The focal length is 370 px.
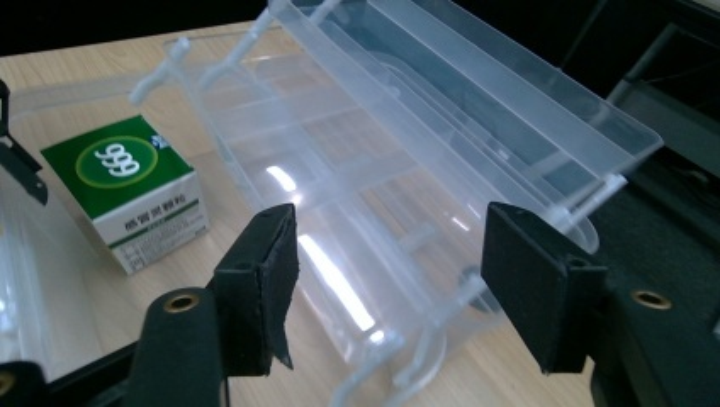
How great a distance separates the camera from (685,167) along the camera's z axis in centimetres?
169.7

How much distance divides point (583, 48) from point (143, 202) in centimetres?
200.5

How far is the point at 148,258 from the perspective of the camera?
30.1cm

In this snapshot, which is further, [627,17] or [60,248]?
[627,17]

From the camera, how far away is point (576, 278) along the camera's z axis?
0.220ft

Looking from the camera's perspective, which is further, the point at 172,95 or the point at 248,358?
the point at 172,95

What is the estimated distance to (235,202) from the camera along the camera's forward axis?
0.365 metres

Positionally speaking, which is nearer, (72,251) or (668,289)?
(72,251)

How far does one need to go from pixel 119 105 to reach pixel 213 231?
0.213 metres

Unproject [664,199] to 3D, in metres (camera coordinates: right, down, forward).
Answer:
(1.298, -0.017, 1.556)

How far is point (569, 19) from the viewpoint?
168.3 centimetres

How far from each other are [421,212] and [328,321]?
15.0 cm

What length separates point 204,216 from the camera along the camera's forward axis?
0.320m

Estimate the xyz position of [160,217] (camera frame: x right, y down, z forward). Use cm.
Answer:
(-15.3, 1.1, 28.2)

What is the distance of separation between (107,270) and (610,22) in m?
2.001

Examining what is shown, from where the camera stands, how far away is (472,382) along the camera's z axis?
29.2 cm

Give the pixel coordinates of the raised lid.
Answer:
(474,109)

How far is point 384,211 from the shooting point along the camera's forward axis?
37.6 centimetres
